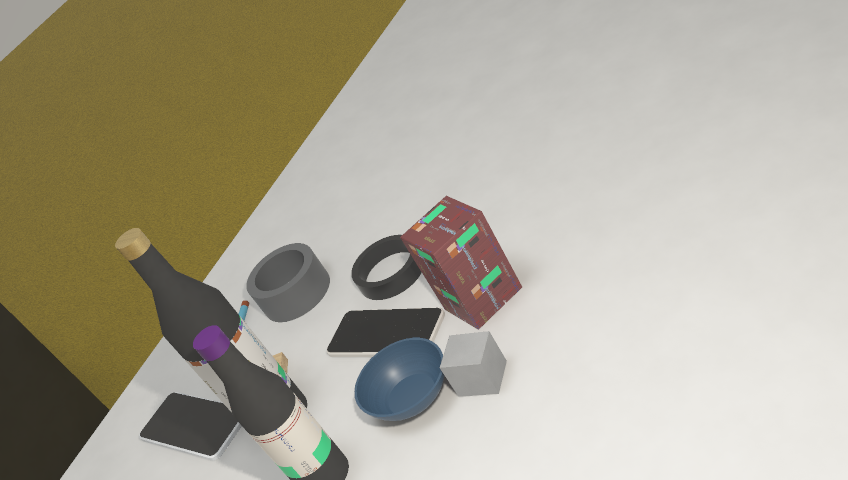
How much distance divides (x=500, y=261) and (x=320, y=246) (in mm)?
370

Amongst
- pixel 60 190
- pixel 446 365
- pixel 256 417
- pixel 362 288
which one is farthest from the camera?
pixel 60 190

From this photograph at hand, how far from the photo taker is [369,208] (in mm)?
1377

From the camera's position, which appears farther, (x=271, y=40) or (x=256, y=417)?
(x=271, y=40)

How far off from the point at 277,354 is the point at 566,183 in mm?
427

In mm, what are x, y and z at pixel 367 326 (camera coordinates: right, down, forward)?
(-70, 107, 1167)

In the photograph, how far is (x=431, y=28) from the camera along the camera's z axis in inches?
68.00

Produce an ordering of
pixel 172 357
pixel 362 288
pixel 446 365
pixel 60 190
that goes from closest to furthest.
pixel 446 365 → pixel 362 288 → pixel 172 357 → pixel 60 190

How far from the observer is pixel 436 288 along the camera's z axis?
1101mm

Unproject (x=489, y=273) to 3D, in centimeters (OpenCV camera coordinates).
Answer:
(7.4, 3.8, 107.1)

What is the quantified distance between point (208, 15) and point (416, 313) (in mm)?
3733

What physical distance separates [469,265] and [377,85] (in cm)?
68.7

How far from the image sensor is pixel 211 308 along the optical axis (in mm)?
1001

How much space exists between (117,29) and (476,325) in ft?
14.647

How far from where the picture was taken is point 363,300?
4.013ft

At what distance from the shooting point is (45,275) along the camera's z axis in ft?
10.704

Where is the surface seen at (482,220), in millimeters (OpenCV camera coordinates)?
(64, -21, 1041)

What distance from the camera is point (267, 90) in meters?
3.585

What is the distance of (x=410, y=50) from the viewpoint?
1.699 meters

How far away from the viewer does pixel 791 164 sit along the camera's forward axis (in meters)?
1.061

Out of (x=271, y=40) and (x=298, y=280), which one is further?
(x=271, y=40)

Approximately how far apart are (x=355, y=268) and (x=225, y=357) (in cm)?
36.4

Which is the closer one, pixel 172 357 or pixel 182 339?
pixel 182 339
